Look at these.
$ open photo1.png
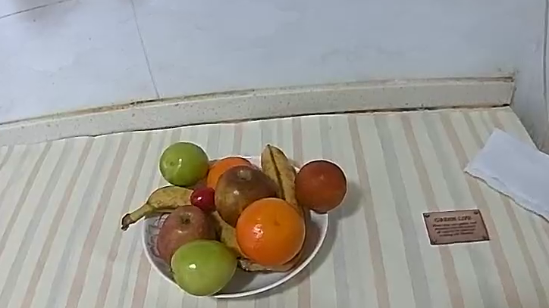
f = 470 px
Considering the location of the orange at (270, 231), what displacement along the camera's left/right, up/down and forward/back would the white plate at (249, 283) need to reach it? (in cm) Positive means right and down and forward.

(1.9, -5.5, -4.6)

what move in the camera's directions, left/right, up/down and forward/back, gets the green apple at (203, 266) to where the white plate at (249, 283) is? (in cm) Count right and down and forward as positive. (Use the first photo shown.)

(4.1, 2.4, 4.5)

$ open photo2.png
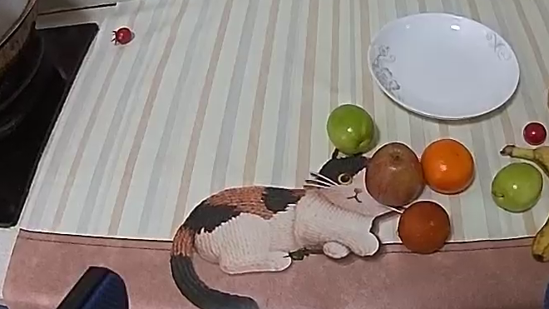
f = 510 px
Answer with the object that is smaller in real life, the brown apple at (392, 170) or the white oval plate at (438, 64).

brown apple

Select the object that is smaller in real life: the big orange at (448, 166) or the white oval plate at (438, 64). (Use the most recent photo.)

big orange

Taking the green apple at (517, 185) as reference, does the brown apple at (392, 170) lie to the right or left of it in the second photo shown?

left

